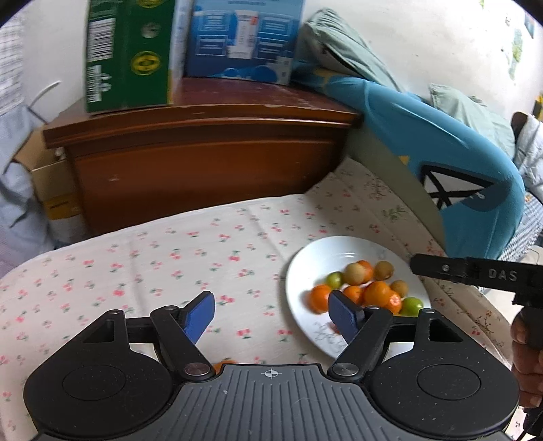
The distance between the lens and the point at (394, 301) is 27.1cm.
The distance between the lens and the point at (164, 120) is 27.1cm.
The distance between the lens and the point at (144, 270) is 28.0cm.
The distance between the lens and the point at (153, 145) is 29.9cm.
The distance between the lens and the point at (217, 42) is 42.2cm.
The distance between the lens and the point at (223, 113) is 29.6cm.
